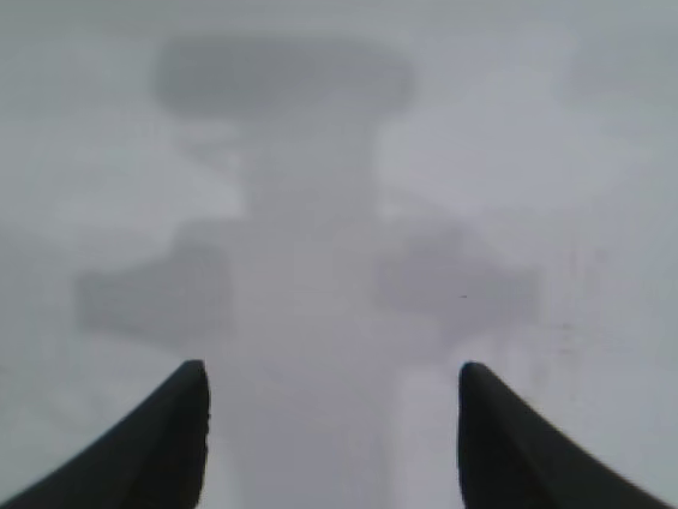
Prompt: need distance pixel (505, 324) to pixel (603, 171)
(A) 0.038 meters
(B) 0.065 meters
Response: (B)

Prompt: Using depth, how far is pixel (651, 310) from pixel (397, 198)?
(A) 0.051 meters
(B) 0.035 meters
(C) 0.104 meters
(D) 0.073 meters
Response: (C)

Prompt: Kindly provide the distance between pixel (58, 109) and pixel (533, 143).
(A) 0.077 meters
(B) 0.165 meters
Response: (B)

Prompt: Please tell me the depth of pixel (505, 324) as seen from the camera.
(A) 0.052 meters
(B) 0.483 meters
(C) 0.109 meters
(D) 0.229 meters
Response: (D)

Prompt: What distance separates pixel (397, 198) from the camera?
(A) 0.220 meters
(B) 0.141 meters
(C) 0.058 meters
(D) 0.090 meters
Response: (A)

